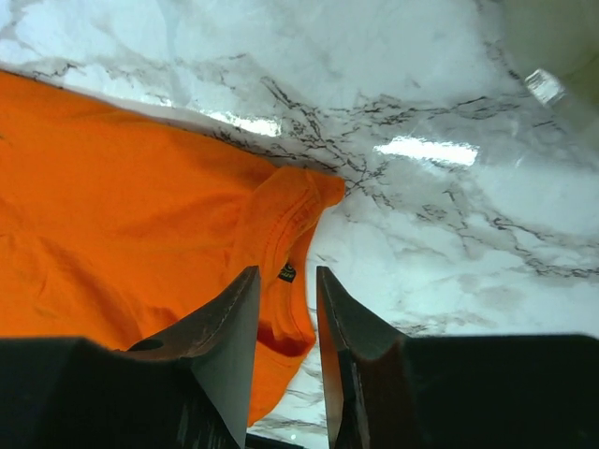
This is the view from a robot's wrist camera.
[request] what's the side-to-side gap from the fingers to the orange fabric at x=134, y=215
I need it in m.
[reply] Left by 0.103 m
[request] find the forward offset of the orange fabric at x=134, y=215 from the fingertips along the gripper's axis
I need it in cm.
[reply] 7.9 cm
